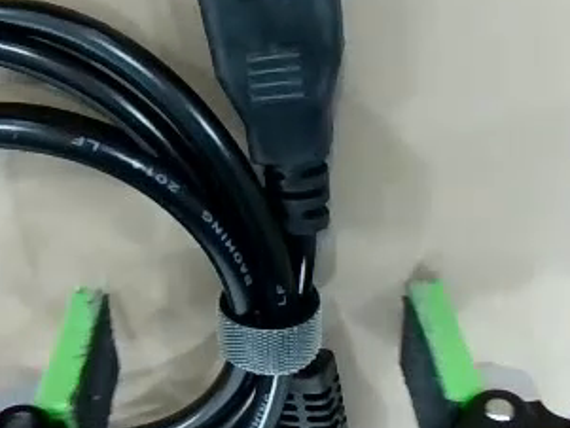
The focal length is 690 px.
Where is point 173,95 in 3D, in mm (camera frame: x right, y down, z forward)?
(-19, -20, 116)

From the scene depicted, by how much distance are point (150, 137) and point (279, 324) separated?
4.2cm

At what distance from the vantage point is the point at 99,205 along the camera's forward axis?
0.14 meters

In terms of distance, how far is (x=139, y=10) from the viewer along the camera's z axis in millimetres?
119

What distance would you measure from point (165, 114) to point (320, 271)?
2.08 inches

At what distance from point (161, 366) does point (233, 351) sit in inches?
1.60

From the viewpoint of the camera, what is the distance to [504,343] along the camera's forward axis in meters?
0.16

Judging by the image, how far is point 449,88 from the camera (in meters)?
0.13

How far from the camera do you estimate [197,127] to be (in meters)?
0.12

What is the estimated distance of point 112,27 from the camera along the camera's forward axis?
11.6 cm

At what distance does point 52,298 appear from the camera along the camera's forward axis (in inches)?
6.15

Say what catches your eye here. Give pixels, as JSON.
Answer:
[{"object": "dark band", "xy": [266, 338]}, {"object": "power cord", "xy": [35, 203]}, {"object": "black cable coil", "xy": [194, 211]}]

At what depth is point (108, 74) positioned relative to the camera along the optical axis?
0.384ft

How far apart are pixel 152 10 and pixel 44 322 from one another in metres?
0.08

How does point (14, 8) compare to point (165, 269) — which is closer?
point (14, 8)

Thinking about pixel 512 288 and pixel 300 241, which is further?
pixel 512 288

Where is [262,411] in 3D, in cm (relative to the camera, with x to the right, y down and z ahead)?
(-0.5, 4.2, 14.0)
